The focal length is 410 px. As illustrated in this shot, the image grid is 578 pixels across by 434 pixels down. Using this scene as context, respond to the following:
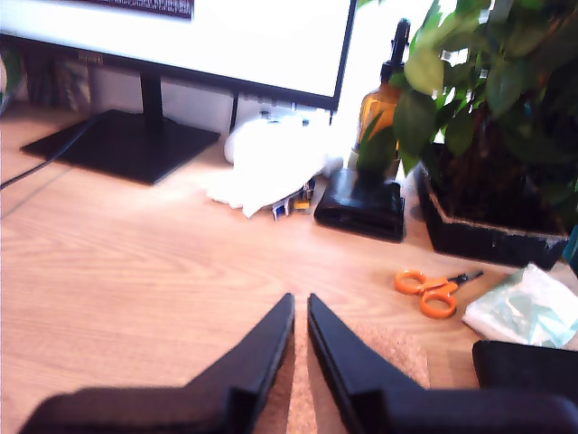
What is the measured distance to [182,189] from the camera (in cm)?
46.6

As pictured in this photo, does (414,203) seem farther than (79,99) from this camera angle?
No

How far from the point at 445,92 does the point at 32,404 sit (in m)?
0.384

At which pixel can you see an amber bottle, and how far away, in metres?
(384, 100), 0.468 metres

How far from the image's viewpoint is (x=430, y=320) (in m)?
0.331

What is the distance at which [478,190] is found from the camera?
45.5cm

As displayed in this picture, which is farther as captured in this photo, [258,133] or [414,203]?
[414,203]

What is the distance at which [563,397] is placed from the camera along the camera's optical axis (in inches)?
9.77

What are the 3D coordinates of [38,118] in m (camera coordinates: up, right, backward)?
(0.140, -0.364, -0.588)

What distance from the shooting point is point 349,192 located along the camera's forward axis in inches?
17.75

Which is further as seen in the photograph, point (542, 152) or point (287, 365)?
point (542, 152)

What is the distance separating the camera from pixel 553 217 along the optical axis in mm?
428

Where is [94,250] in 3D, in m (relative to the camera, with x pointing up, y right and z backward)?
(-0.029, -0.173, -0.357)

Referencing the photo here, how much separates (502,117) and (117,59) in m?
0.389

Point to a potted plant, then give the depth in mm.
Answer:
(492, 108), 325 mm

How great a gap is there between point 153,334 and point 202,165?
0.909ft

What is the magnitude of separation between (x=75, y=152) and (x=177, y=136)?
132 millimetres

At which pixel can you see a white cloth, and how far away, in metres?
[275, 163], 0.451 metres

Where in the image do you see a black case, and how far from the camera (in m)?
[361,206], 0.428 m

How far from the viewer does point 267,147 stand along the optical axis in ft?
1.499

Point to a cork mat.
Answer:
[397, 357]

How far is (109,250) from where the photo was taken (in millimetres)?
359
